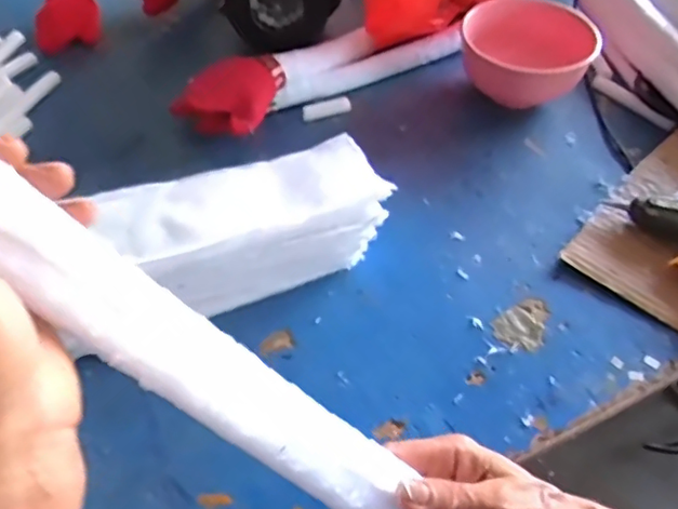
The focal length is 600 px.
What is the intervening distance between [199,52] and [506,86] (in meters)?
0.412

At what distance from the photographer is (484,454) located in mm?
319

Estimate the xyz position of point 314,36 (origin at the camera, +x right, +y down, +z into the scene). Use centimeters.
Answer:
(-2.9, -25.7, 72.1)

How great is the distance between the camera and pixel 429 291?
0.542m

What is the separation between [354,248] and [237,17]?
354 millimetres

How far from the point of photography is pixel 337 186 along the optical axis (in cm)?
52.5

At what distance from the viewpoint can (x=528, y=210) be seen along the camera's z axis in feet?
1.981

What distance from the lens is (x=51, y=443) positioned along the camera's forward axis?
19.9cm

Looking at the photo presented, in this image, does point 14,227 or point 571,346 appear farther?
point 571,346

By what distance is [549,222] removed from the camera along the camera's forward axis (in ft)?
1.951

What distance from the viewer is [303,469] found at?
0.867 feet

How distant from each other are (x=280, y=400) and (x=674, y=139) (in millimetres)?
543

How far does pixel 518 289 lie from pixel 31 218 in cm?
42.4

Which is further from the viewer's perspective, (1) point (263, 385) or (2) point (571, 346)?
(2) point (571, 346)

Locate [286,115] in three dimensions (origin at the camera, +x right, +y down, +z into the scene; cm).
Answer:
(-6.1, -16.0, 69.9)

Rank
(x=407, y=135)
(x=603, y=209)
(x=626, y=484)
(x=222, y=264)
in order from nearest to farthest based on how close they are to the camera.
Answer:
1. (x=222, y=264)
2. (x=603, y=209)
3. (x=407, y=135)
4. (x=626, y=484)

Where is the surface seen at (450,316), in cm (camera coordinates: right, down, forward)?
(9.8, 5.4, 52.5)

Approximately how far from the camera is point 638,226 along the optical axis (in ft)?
1.853

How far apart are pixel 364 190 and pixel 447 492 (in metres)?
0.293

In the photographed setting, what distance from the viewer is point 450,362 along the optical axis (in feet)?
1.625

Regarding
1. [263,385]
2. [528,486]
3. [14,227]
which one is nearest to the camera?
[14,227]

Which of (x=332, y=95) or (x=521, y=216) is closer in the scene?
(x=521, y=216)

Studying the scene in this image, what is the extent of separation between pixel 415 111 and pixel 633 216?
0.863ft
